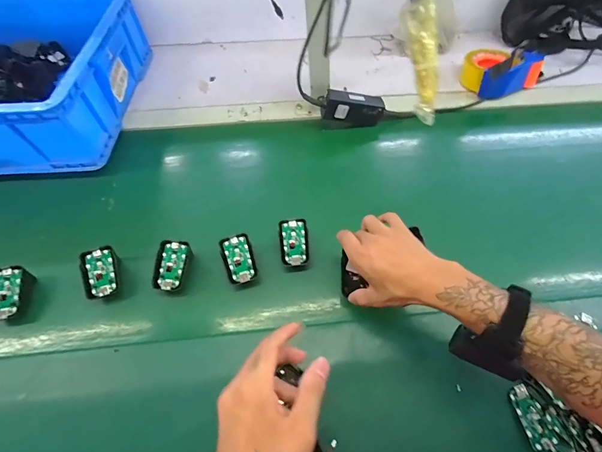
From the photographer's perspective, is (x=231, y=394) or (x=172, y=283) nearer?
(x=231, y=394)

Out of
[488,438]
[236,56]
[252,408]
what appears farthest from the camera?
[236,56]

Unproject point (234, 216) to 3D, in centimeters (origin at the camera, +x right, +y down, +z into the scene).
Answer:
(-13.0, -2.2, 70.5)

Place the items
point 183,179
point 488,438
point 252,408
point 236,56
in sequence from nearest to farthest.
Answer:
point 252,408, point 488,438, point 183,179, point 236,56

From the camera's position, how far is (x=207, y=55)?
2.643ft

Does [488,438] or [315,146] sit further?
[315,146]

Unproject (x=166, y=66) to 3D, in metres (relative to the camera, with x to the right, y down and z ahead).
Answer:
(-0.299, -0.361, 0.780)

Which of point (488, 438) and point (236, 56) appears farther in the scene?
point (236, 56)

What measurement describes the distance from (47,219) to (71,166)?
0.106 meters

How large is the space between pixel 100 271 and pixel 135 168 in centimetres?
20.6

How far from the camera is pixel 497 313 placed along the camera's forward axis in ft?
1.060

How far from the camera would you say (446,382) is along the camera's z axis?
45.4 cm

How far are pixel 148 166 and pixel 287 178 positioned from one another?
0.256 m

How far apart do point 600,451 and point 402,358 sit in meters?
0.230

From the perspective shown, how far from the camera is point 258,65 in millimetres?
778

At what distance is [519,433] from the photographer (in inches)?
16.07

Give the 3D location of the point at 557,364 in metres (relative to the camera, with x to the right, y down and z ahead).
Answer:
(0.231, 0.124, 0.297)

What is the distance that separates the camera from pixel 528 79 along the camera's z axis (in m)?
0.648

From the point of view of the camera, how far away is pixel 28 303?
1.764 feet

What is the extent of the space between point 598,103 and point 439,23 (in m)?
0.433

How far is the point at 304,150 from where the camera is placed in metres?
0.699

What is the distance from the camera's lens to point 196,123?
679 mm

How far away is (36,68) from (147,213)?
40.5cm
